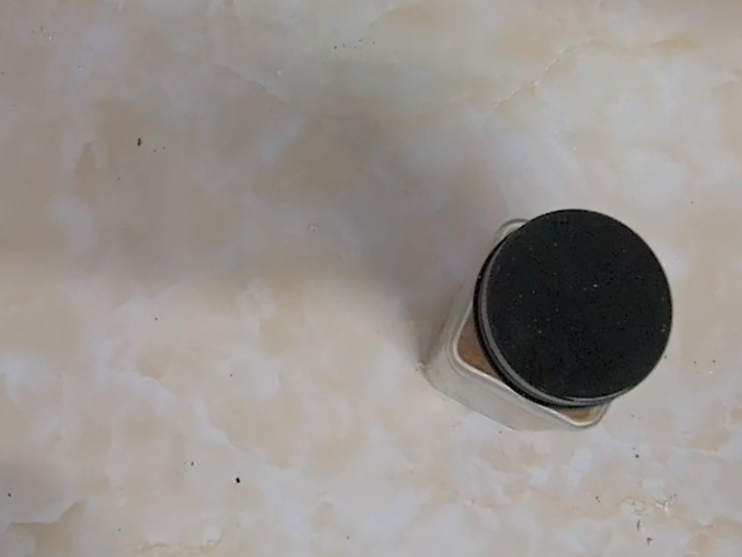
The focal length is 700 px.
Taking x to grow rightward, would the offset dx = x_object - x_centre for the round black cap at x=572, y=307 be negative or positive?
[A] negative
[B] positive
-> B
With the gripper at the image centre, which of its sides is less likely to bump the round black cap at x=572, y=307, right or left?
[A] right
[B] left
-> B
